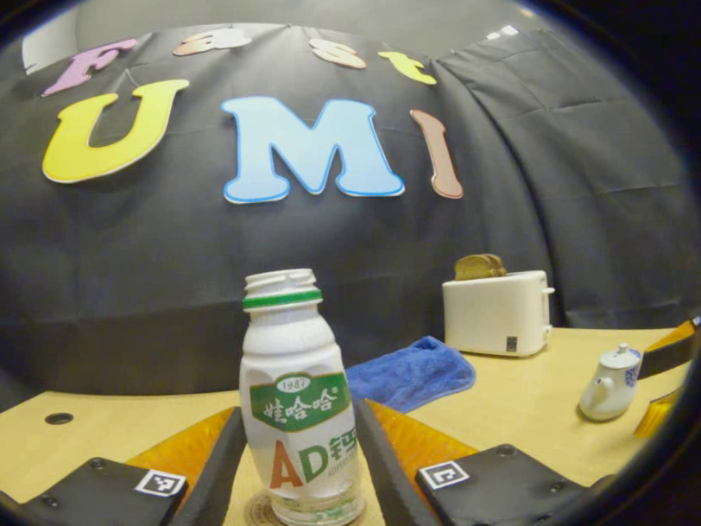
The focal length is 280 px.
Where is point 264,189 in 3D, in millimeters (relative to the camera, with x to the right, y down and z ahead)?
(-153, -157, 478)

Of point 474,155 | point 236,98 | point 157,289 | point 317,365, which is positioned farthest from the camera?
point 474,155

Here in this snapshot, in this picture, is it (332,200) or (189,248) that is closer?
(189,248)

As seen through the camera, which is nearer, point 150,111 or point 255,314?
point 255,314

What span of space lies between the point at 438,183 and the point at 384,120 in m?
0.243

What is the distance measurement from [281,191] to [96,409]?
58.9cm

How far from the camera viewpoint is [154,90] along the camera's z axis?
0.400 m

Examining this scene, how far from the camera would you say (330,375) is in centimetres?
11.2

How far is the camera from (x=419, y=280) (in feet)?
2.007

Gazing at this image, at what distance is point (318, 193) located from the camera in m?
0.531

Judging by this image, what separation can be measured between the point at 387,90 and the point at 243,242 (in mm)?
722

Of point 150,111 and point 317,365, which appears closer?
point 317,365

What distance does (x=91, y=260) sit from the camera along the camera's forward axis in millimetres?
327

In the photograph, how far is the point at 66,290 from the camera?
0.294 metres

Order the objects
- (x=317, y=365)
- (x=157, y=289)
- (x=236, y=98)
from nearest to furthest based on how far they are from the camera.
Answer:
(x=317, y=365), (x=157, y=289), (x=236, y=98)

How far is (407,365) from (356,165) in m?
0.471

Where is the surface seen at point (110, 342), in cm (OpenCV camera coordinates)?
(-41.7, 15.7, 33.0)

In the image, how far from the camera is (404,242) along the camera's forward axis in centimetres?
61.0

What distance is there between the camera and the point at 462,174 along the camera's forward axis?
2.510 feet

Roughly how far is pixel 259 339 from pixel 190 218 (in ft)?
1.342

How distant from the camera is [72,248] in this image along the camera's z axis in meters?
0.308

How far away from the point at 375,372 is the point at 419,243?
0.353 metres

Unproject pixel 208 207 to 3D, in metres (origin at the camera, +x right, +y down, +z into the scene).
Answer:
(-0.246, -0.117, 0.435)
